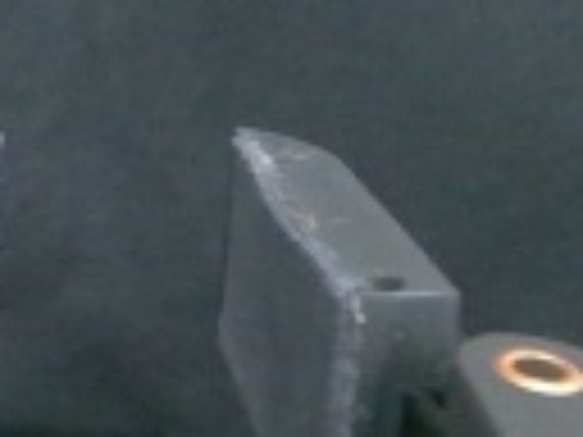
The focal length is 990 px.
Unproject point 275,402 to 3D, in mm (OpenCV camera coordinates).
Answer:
(-2, 16, 92)

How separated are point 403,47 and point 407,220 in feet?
0.11

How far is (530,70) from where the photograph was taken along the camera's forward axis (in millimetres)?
201

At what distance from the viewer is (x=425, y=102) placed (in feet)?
0.64

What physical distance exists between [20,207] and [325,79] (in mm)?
63

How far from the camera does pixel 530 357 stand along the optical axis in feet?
0.26

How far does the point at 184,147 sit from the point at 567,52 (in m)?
0.08

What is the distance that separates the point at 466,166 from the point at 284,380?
4.36 inches

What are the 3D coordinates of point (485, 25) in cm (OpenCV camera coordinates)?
(3.5, -3.7, 20.1)

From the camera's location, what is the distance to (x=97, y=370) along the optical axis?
0.507 ft

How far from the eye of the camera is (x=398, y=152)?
0.625ft

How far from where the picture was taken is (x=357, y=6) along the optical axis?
197mm

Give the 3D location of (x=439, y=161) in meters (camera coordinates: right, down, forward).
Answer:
(0.025, -0.011, 0.192)

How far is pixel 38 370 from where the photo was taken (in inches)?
6.03

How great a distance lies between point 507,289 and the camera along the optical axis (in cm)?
18.7

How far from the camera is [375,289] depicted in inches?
3.13

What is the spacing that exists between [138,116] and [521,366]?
113mm

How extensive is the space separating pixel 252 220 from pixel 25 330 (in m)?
0.07
